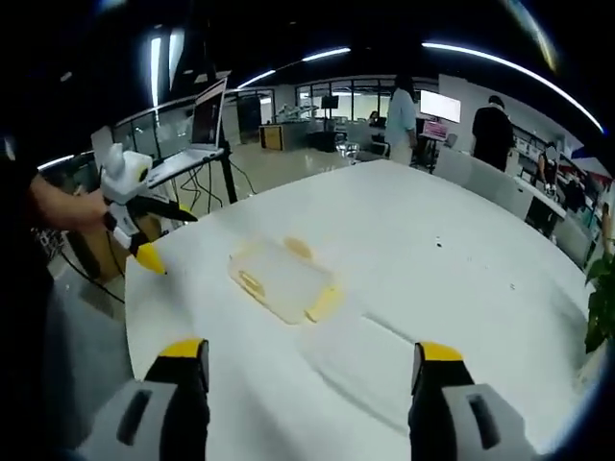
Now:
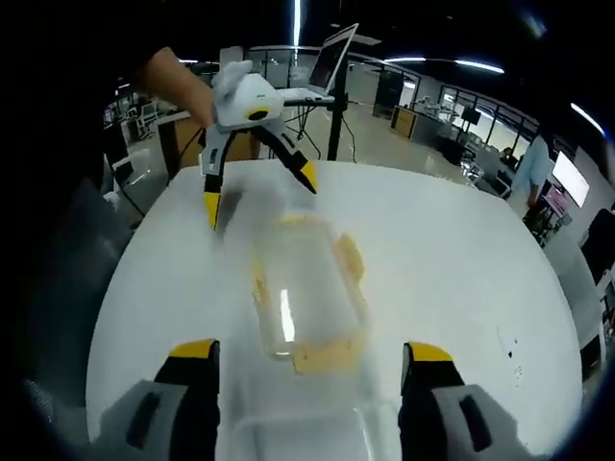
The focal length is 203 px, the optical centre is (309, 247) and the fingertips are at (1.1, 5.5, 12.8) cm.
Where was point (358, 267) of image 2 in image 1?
[309, 248]
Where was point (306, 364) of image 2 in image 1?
[316, 313]
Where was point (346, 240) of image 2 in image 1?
[290, 241]
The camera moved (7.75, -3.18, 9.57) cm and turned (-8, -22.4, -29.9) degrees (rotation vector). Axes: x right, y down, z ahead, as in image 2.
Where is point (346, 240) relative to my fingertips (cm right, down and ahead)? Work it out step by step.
Same point in image 1: (290, 241)
Lens distortion: small
Corrected for the turn = (290, 241) rotated by (8, 22.4, 29.9) degrees = (382, 224)
Shift in x = 382 - 346 = 36 px
Pixels from centre = 382 - 309 = 73 px
Depth = (focal length * move right - pixels from centre * move ahead) / shift = (203 * 7.75 - 73 * 9.57) / 36 = (1573.25 - 698.61) / 36 = 874.64 / 36 = 24.3 cm
Right of the camera = (x - centre x) * depth / focal length = (346 - 309) * 24.3 / 203 = 4.4 cm
Down from the camera = (y - centre y) * depth / focal length = (240 - 247) * 24.3 / 203 = -0.8 cm
Offset = (right, down, depth) - fingertips = (4.4, -0.8, 24.3) - (1.1, 5.5, 12.8) = (3.3, -6.3, 11.5) cm
Between the fingers? no
